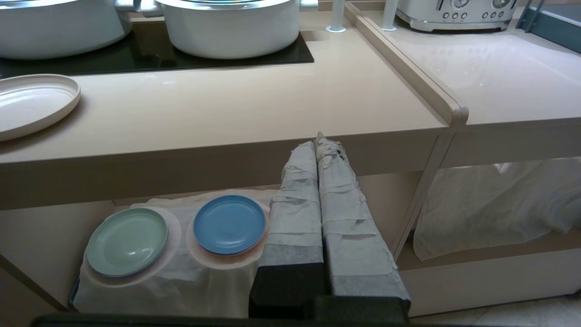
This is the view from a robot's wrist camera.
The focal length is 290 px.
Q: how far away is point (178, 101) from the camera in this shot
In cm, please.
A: 51.5
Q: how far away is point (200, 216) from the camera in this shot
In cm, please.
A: 82.1
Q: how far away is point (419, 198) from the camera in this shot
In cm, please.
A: 60.2
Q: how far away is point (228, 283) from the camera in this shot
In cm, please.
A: 73.2
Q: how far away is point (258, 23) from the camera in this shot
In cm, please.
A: 60.0
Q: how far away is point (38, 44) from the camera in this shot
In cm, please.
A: 60.8
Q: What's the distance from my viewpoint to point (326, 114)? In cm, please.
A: 48.7
